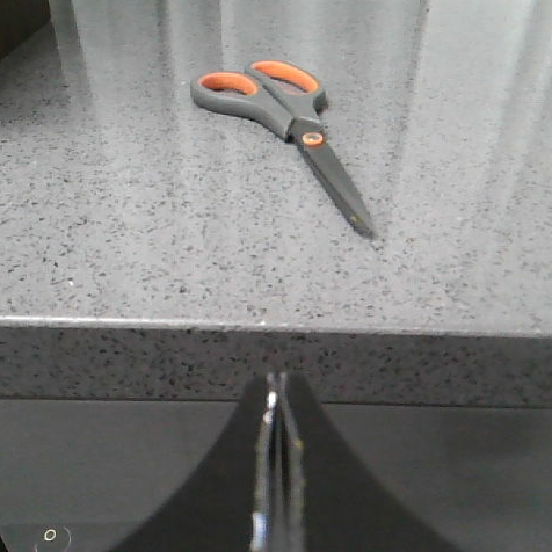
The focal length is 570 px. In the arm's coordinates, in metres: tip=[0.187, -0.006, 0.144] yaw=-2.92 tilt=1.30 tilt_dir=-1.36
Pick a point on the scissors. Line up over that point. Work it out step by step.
Scissors: pixel (253, 94)
Going straight down, the gripper lands at: (281, 525)
Error right in the image ~ -0.009 m
Error up in the image ~ 0.257 m
Image right, in the arm's axes = (cos(yaw), sin(yaw)) = (cos(-2.92), sin(-2.92)) = (-0.976, -0.220)
Image up, in the arm's axes = (-sin(yaw), cos(yaw)) = (0.220, -0.976)
Move = error right * image right + error up * image up = -0.009 * (-0.976, -0.220) + 0.257 * (0.220, -0.976) = (0.065, -0.249) m
New position = tip + move = (0.187, -0.006) + (0.065, -0.249) = (0.252, -0.255) m
Distance to move = sqrt(0.065**2 + (-0.249)**2) = 0.257 m
Already lined up (within 0.02 m)? 0.257 >= 0.02, so no
